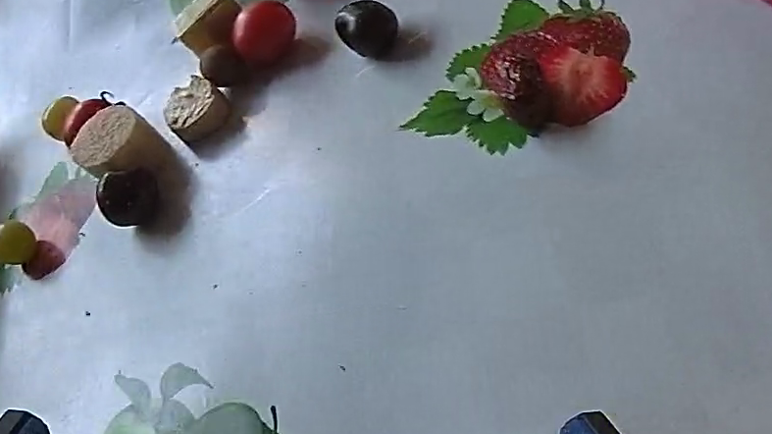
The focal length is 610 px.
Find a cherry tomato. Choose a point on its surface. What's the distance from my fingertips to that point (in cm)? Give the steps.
Where the fingertips would meet: pixel (306, 407), depth ≈ 12.9 cm
Cherry tomato: pixel (267, 27), depth ≈ 26.9 cm
Ahead = object depth − fingertip depth = 26.9 − 12.9 = 14.0 cm
Right of the fingertips ≈ -1.7 cm
Down from the fingertips ≈ -13.5 cm
Distance = √(ahead² + right² + down²) = √(14.0² + (-1.7)² + (-13.5)²) = 19.5 cm
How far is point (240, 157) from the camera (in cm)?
26.2
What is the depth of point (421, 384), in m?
0.174
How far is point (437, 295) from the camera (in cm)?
18.6
